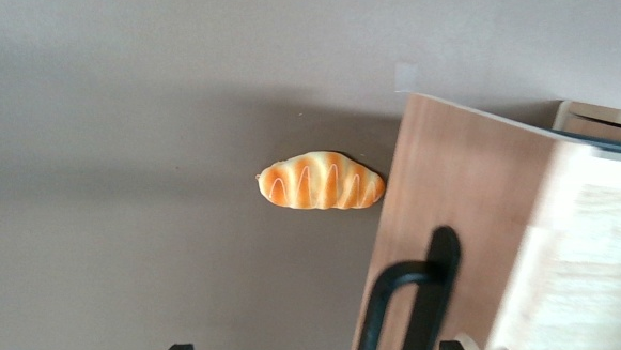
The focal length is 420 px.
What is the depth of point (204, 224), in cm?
44.5
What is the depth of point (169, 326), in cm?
47.7
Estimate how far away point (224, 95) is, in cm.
40.6
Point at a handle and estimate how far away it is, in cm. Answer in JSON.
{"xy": [376, 323], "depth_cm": 21.0}
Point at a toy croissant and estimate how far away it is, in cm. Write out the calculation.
Location: (321, 180)
Opposite edges: (321, 151), (321, 209)
Size in the image = 209 - 151 = 58 px
Physical size ≈ 6.0 cm
Depth = focal length · physical size / size in the image = 420 · 6.0 / 58 = 43.4 cm
